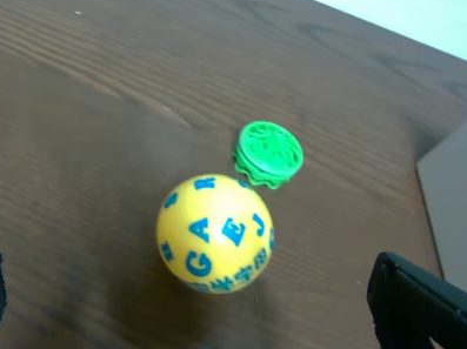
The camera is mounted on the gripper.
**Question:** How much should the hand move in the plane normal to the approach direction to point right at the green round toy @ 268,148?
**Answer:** right by 6.6 centimeters; down by 6.3 centimeters

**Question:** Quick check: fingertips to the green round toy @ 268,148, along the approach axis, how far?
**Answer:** 18.7 centimeters

